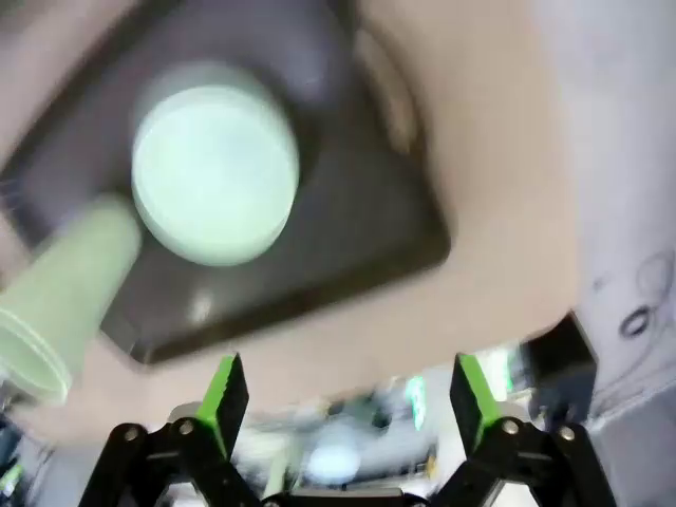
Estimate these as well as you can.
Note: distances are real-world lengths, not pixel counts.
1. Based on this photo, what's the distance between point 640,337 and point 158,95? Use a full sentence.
Measured point to point, point 640,337 and point 158,95 are 203 centimeters apart.
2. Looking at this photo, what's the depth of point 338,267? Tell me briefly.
Point 338,267 is at a depth of 34 centimeters.
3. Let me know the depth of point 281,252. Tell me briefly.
Point 281,252 has a depth from the camera of 33 centimeters.
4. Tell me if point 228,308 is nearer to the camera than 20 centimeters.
no
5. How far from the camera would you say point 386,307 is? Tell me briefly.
The distance from the camera to point 386,307 is 38 centimeters.
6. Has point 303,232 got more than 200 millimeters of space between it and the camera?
yes
